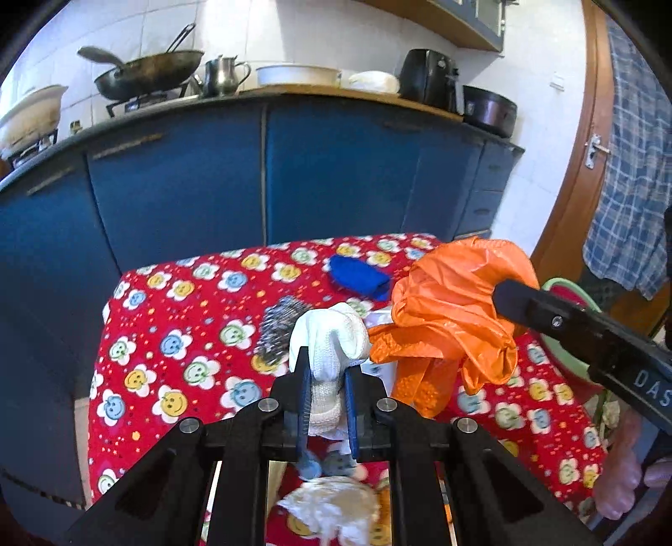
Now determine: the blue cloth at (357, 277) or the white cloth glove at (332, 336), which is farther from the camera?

The blue cloth.

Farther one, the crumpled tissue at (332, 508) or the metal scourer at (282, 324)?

The metal scourer.

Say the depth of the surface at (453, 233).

Around 105.6 cm.

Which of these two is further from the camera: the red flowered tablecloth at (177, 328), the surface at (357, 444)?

The red flowered tablecloth at (177, 328).

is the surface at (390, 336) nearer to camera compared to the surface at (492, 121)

Yes.

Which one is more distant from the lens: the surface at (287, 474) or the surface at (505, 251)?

The surface at (287, 474).

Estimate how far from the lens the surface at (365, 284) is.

Around 30.9 cm.

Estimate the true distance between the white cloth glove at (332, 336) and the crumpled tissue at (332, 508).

Around 10.8 cm.

